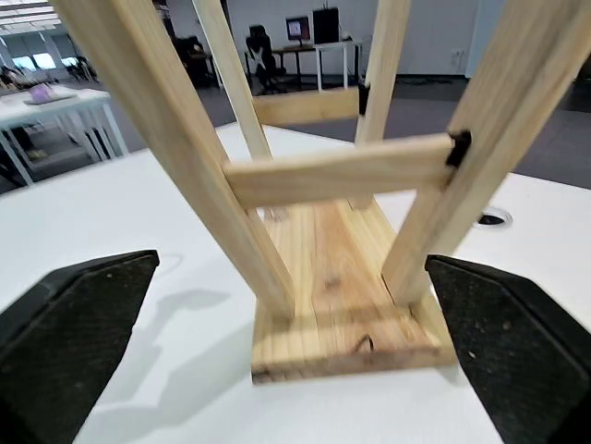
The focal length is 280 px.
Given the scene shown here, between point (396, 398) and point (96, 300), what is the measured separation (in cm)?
17.0

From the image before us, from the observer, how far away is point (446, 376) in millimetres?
177

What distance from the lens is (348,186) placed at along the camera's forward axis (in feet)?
0.424

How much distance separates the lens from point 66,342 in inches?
2.37

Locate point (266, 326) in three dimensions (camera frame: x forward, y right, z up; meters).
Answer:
(0.204, -0.020, -0.063)

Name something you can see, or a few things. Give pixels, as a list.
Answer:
- office chair (259,52)

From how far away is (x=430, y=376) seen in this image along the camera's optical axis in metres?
0.178

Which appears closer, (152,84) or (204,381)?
(152,84)

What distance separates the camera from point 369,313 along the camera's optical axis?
0.661 feet

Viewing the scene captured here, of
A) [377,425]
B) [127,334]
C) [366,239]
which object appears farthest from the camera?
[366,239]

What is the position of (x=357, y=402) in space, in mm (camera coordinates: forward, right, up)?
(171, 39, -99)

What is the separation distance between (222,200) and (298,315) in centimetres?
11.7

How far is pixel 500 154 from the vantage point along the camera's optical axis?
10.8cm

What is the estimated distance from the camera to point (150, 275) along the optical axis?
0.095 m

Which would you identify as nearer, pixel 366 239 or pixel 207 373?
pixel 207 373

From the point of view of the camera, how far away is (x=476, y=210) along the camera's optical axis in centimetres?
13.2

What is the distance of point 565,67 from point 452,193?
5.6cm

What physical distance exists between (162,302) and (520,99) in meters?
0.280
